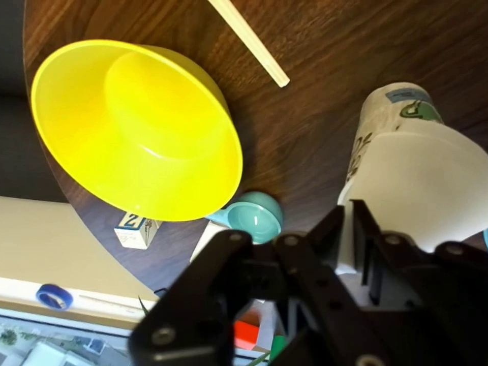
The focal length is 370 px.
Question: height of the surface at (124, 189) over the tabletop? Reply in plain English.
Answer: It's 51 millimeters up.

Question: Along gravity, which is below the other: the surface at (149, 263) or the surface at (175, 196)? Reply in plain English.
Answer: The surface at (149, 263) is lower.

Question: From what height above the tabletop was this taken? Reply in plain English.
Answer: It's 293 millimeters up.

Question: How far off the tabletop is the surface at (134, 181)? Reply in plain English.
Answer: It's 39 millimeters up.

